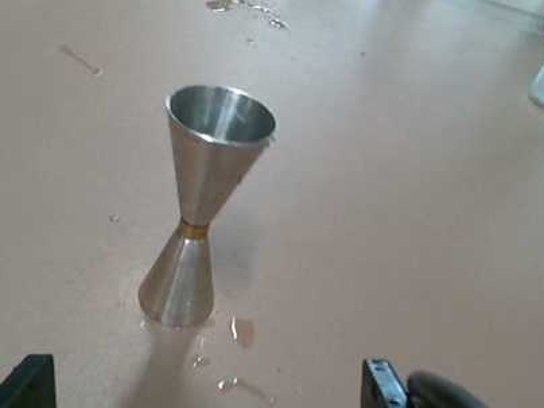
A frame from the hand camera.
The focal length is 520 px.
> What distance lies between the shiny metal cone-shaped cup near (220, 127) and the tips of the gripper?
114 millimeters.
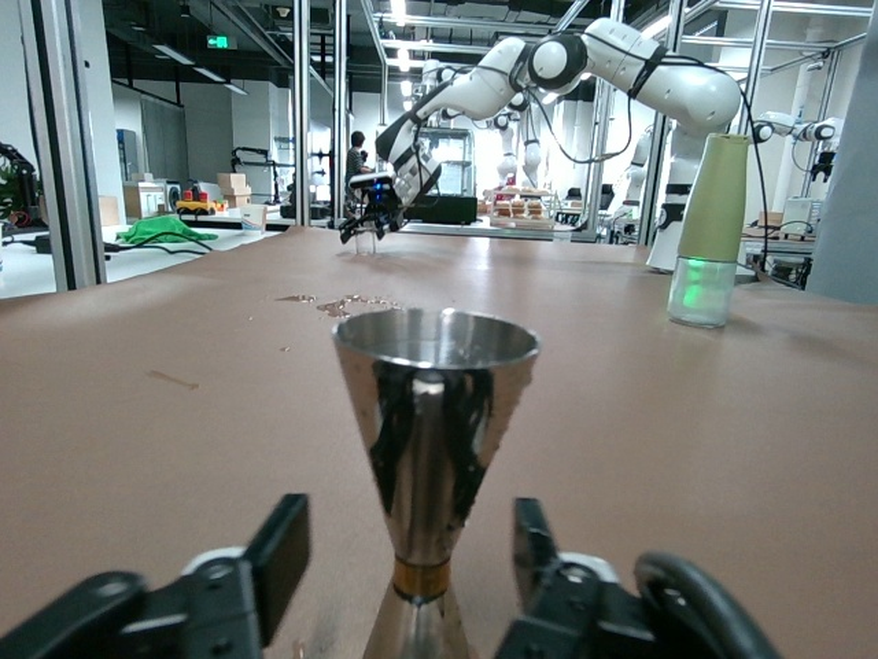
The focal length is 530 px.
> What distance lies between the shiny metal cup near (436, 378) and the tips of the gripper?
83 millimeters.
